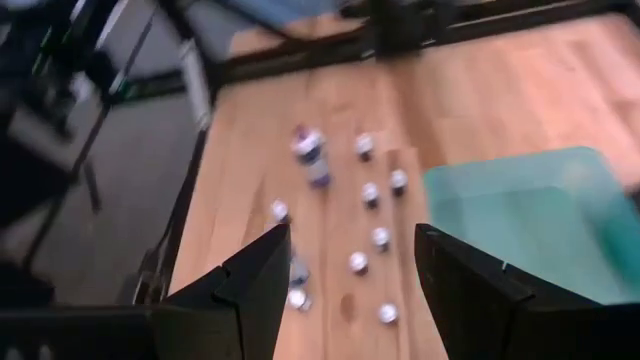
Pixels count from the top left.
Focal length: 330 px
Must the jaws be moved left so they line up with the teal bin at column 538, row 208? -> no
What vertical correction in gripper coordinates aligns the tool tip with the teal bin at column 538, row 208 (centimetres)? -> Move 11.2 cm down.
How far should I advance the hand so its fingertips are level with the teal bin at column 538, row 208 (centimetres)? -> 26.0 cm or so.
